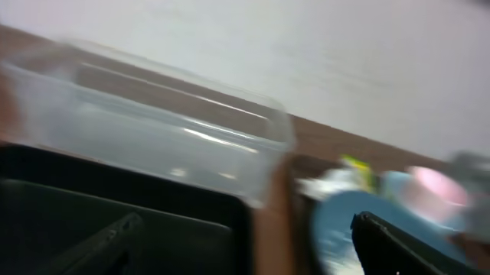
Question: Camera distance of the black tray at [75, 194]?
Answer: 26.1 cm.

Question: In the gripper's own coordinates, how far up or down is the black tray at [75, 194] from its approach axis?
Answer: 9.6 cm down.

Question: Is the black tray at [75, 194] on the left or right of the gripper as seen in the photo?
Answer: Left.

